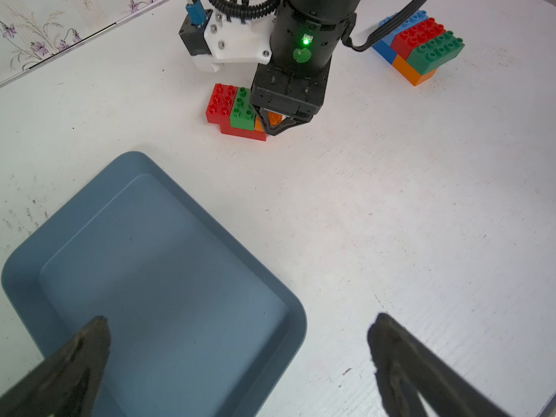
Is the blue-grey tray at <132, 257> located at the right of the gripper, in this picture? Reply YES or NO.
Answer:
NO
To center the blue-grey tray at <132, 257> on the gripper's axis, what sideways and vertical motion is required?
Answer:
Left: 0.126 metres, then down: 0.126 metres.
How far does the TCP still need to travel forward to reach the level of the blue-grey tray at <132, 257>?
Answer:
Approximately 0.171 metres.
